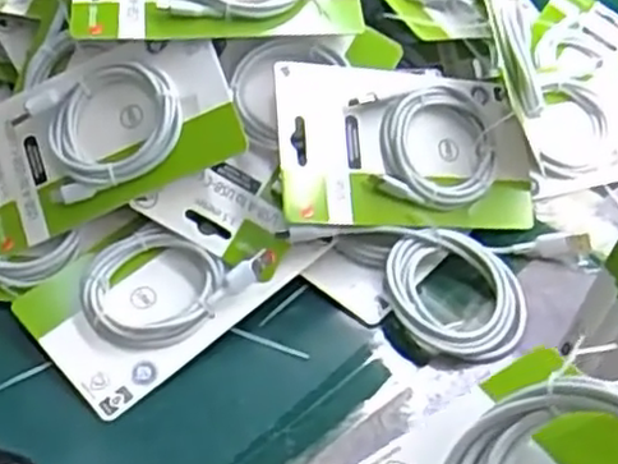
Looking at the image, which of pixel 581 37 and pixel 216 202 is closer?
pixel 216 202

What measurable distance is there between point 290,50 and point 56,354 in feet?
0.760

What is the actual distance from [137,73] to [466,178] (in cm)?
21.8

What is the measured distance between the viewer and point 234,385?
0.466 m

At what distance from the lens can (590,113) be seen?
604mm

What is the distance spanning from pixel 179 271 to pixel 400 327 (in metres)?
0.136

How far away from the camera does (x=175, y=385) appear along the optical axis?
1.507 ft

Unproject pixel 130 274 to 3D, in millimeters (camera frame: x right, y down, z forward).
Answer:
(-108, 26, 496)

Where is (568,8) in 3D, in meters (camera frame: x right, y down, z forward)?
(0.215, -0.186, 0.694)

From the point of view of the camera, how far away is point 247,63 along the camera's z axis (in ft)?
1.677

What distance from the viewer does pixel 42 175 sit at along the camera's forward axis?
0.517m

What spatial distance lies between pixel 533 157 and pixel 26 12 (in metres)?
0.361

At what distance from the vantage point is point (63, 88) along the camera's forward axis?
51.0 centimetres

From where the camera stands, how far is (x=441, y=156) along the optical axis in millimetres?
534

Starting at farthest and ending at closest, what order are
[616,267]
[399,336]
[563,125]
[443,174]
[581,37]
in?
[581,37]
[563,125]
[443,174]
[399,336]
[616,267]

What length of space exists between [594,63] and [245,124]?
28.6cm

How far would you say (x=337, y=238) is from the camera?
0.509 m

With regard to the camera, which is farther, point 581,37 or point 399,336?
point 581,37

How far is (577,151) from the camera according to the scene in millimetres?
587

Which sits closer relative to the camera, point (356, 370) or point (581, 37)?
point (356, 370)

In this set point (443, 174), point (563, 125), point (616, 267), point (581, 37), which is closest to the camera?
point (616, 267)

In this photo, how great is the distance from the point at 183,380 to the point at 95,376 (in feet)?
0.161

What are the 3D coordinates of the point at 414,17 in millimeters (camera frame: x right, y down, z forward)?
(68, -138, 535)
